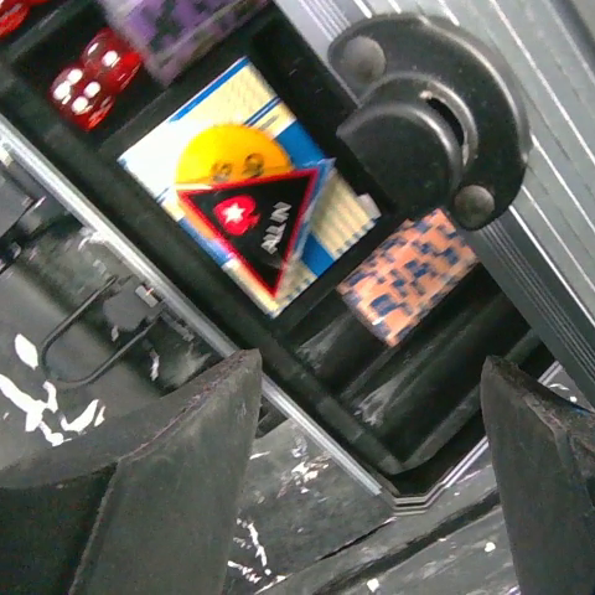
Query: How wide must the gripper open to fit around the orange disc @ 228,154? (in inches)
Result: Looks like 0.9 in.
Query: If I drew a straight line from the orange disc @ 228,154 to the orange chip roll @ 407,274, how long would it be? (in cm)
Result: My estimate is 9.2 cm.
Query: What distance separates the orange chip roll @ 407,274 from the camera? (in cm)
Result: The depth is 24.5 cm.
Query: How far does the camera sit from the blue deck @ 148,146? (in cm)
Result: Maybe 21.4 cm.
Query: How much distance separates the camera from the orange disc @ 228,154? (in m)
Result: Looks like 0.219 m.
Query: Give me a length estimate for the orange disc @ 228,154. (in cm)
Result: Maybe 4.1 cm.
